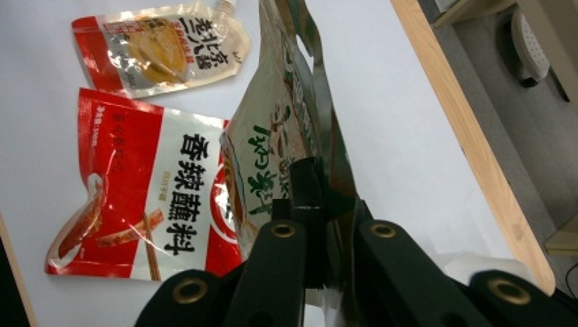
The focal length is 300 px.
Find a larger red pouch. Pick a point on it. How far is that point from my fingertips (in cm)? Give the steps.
Where the fingertips would meet: at (311, 180), depth ≈ 11.2 cm
Larger red pouch: at (137, 198), depth ≈ 24.2 cm
Forward = object depth - fingertip depth = 24.2 - 11.2 = 13.0 cm
Right of the fingertips ≈ -13.3 cm
Down from the fingertips ≈ 2.2 cm
Total distance = sqrt(forward^2 + right^2 + down^2) = sqrt(13.0^2 + (-13.3)^2 + 2.2^2) = 18.7 cm
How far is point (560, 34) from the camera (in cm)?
105.0
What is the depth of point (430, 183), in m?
0.380
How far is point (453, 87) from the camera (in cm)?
47.1
